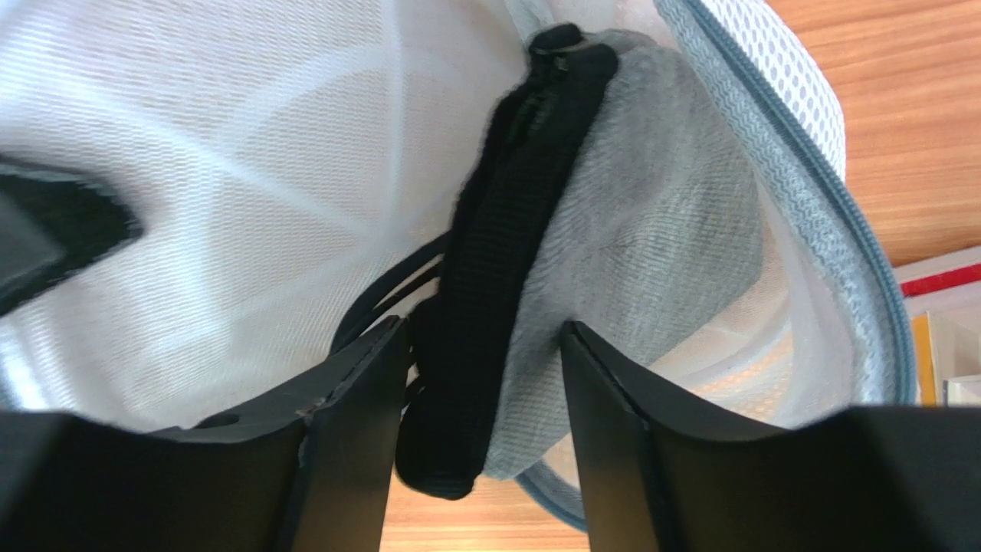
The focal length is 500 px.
The lateral move that lines the hand up with the bra at x=511, y=219 is 0.7 centimetres right.
